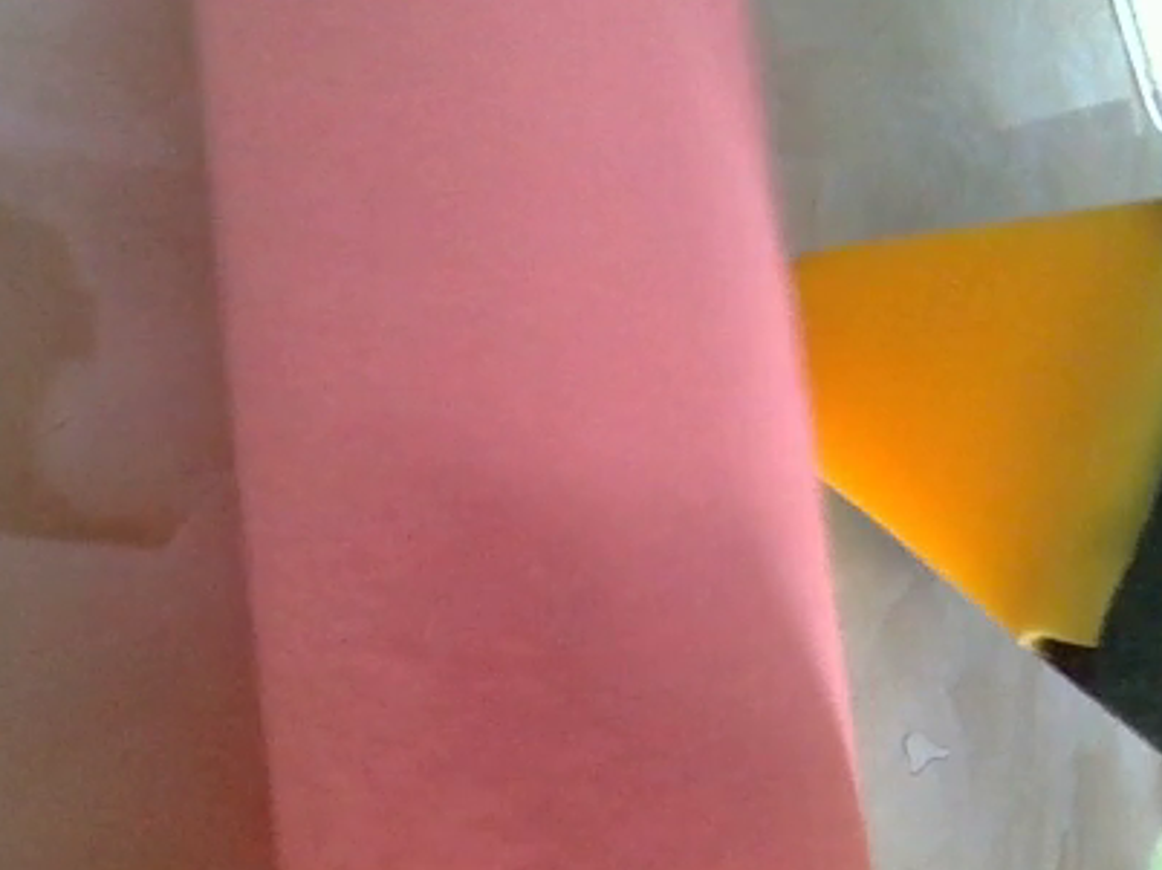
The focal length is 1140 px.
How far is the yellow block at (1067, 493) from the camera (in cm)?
8.3
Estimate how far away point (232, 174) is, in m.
0.08
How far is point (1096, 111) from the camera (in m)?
0.25
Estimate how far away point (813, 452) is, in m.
0.09
